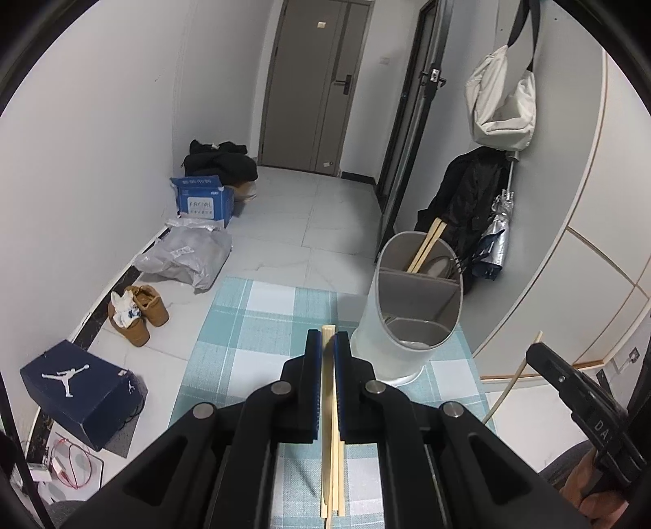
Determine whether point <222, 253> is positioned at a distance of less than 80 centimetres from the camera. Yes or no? No
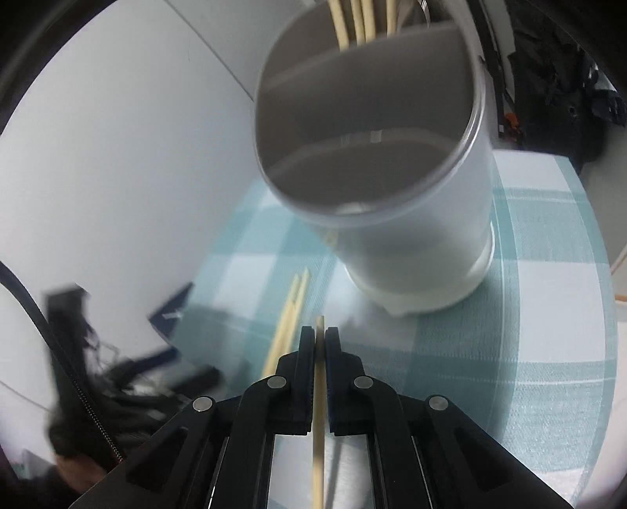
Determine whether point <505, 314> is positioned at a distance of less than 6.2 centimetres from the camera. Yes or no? No
